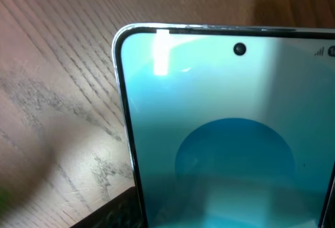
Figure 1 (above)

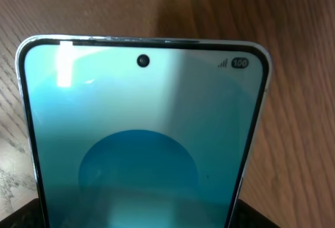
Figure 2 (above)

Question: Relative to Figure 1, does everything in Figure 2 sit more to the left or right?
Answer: left

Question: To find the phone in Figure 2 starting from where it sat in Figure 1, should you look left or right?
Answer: left

